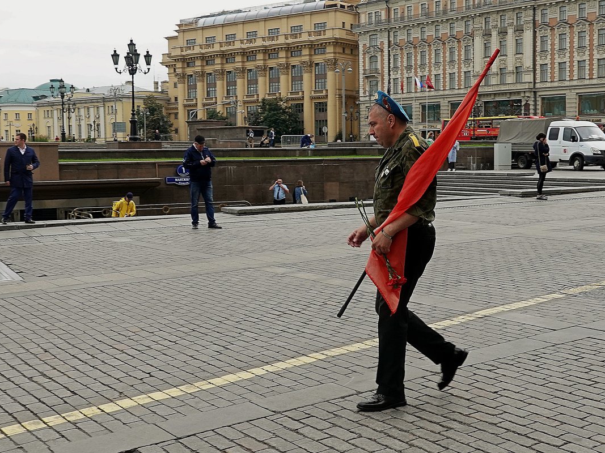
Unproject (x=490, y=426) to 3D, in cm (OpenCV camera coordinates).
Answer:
(103, 110, 420)

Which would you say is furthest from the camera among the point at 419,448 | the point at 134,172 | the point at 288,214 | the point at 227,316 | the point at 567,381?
the point at 134,172

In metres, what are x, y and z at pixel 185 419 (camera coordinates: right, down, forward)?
(-0.67, 1.11, 4.35)

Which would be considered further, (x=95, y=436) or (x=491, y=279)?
(x=491, y=279)

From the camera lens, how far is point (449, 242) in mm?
12515

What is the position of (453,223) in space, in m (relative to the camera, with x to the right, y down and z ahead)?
(3.08, -0.06, 15.62)

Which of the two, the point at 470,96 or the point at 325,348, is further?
the point at 325,348

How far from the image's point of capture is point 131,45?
3914cm

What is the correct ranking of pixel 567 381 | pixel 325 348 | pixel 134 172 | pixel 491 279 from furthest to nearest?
pixel 134 172
pixel 491 279
pixel 325 348
pixel 567 381

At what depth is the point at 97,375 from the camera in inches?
207

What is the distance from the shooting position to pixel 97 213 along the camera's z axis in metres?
23.9

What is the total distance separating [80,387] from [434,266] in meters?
5.97

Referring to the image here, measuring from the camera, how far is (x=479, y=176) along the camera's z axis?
30.3 metres

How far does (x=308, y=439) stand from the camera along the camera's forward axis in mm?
4012

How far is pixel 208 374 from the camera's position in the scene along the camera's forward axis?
17.3 ft

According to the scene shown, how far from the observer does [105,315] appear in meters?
7.24

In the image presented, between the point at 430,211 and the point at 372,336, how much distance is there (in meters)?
2.21

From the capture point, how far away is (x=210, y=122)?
45732 mm

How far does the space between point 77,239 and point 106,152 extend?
47.1ft

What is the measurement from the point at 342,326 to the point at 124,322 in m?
1.99

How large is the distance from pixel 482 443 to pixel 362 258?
269 inches

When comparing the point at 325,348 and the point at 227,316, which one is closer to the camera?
the point at 325,348

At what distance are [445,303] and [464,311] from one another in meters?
0.43
